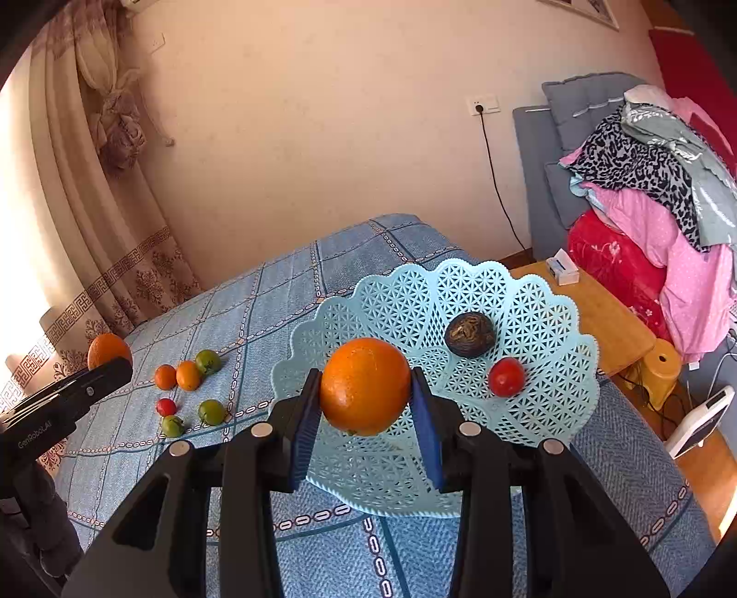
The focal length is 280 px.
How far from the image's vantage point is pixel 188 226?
1052 mm

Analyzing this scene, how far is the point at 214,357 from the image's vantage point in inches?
12.59

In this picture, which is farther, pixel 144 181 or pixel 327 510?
pixel 144 181

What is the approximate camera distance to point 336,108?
0.940 m

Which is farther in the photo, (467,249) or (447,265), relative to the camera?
(467,249)

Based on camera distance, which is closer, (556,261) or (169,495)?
(169,495)

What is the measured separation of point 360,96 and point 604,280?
1260 mm

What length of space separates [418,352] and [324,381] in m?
0.147

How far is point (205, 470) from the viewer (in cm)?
6.2

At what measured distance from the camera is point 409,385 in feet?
0.366

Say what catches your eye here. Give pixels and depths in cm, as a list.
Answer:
- light-blue lattice basket (544, 295): 18.5 cm
- red tomato (505, 377): 16.9 cm
- dark wrinkled fruit (470, 335): 20.7 cm

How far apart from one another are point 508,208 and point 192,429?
1.537 m

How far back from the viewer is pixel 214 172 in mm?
968

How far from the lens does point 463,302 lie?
24.4 centimetres

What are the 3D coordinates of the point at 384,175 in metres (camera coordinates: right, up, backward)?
(0.082, 0.544, -1.119)

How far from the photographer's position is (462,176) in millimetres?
1169

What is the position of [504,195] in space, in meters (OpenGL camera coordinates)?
(0.708, 0.551, -1.246)

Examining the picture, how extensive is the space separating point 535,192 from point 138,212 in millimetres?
1844
